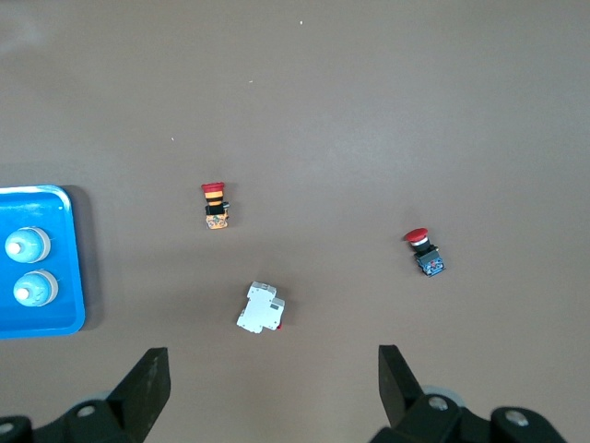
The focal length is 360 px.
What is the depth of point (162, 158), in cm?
61.8
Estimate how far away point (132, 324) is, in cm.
65.0
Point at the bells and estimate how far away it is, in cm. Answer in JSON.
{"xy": [27, 245], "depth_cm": 60.3}
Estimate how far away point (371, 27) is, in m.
0.587
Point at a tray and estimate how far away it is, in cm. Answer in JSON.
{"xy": [75, 268], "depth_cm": 61.0}
